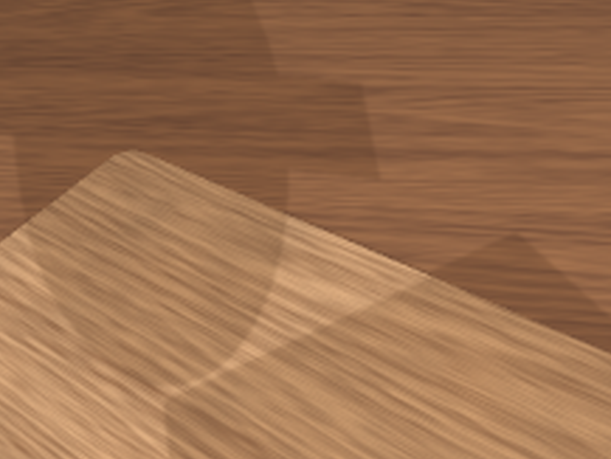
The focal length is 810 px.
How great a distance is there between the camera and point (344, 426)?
255 millimetres

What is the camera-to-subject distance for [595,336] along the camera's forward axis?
0.27 meters

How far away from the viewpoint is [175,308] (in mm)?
298

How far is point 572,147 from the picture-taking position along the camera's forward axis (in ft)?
1.13

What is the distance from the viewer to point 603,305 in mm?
282

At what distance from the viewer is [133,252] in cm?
32.2
